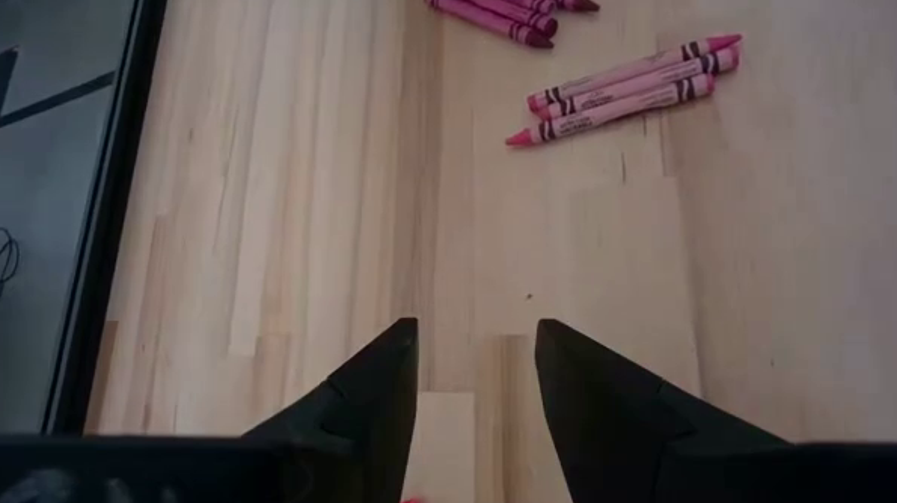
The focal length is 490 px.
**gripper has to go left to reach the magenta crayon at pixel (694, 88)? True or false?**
false

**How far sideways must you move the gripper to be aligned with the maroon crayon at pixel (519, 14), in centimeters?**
right by 3.2 centimeters

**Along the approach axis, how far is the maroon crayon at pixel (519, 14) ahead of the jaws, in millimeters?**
187 millimeters

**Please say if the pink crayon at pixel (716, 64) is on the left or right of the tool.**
right

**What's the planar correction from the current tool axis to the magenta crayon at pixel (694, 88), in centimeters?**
right by 9.9 centimeters, up by 5.3 centimeters

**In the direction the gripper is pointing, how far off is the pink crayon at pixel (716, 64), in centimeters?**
12.5 centimeters

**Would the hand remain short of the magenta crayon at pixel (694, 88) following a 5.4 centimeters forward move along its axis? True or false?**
true

